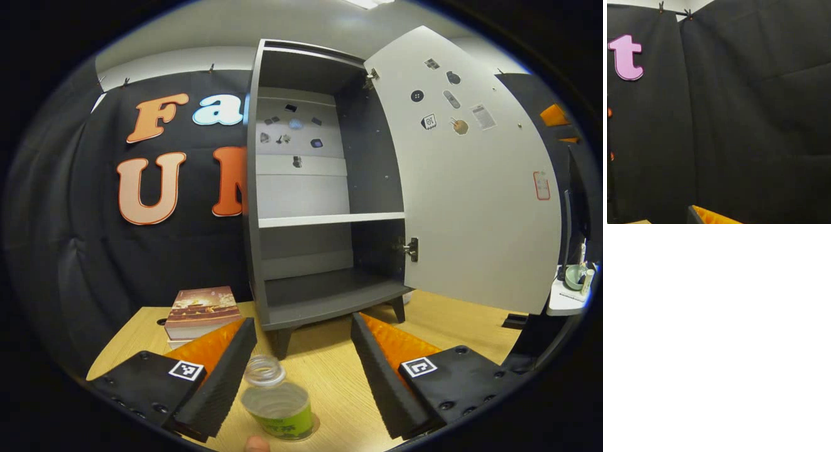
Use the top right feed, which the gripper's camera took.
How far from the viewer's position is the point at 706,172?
125.7 centimetres

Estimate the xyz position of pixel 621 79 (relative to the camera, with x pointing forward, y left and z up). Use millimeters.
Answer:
(1094, 517, 201)

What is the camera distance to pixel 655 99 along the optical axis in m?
1.206

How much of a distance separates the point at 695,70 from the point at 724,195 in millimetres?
858

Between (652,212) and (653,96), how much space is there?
2.491ft

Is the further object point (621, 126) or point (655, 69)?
point (655, 69)

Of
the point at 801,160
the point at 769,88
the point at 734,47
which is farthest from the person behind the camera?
the point at 734,47

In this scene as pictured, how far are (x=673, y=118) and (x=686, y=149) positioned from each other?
0.221m

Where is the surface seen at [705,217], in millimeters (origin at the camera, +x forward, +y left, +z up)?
(134, 3, -79)

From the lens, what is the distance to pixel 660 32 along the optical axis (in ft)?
4.279

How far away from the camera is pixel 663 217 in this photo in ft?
3.744

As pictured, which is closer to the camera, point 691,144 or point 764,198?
point 764,198

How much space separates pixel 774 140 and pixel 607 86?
0.881 meters

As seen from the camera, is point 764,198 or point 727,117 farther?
point 727,117

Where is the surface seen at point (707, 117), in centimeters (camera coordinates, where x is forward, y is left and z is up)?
(128.5, 6.6, -3.8)

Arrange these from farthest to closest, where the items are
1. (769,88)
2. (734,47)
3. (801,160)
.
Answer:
(734,47), (769,88), (801,160)

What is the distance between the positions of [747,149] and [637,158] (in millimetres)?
579

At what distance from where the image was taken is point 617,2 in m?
1.651

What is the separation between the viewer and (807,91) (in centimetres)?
86.0

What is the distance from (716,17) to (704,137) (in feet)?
2.680

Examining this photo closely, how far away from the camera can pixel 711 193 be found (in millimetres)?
1198

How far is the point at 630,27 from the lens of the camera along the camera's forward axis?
1170 mm

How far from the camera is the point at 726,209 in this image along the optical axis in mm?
1105
